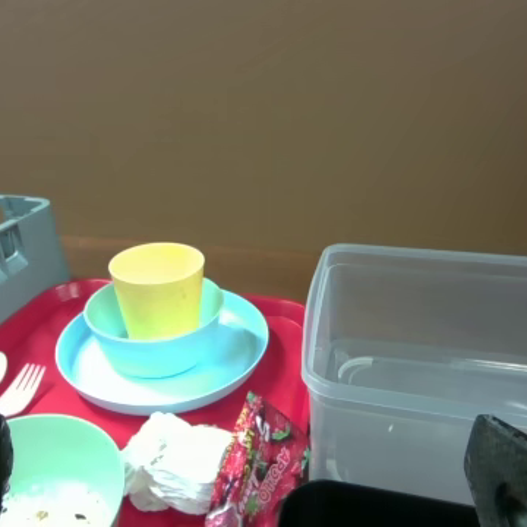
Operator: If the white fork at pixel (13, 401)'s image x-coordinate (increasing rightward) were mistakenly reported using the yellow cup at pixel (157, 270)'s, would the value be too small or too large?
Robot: Too large.
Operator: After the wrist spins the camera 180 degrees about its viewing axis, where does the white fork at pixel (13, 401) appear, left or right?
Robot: Right.
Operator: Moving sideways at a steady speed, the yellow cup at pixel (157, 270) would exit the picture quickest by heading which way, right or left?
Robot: Left.
